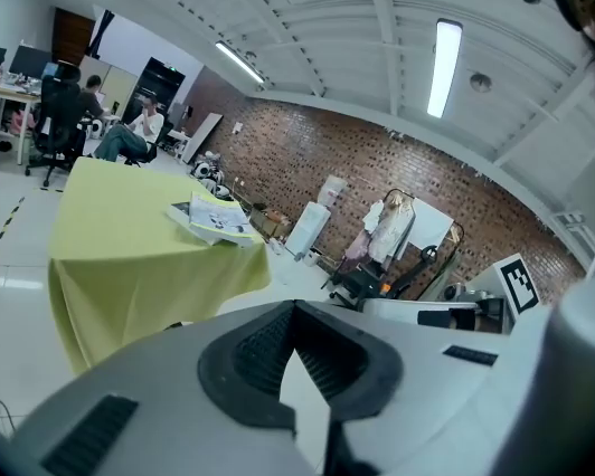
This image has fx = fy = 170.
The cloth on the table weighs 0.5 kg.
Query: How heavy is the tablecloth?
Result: 0.5 kg
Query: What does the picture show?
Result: A wide-angle view of a workspace with a cloth-covered table, a brick wall, hanging clothes and people sitting at the far left, with a dark gripper in the foreground.
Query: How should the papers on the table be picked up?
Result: Support the stack from below and keep it level.
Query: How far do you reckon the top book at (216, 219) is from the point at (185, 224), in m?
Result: 0.09 metres
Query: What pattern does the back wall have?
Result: brown brickwork with scattered lighter bricks
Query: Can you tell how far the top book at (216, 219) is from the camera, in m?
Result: 0.47 metres
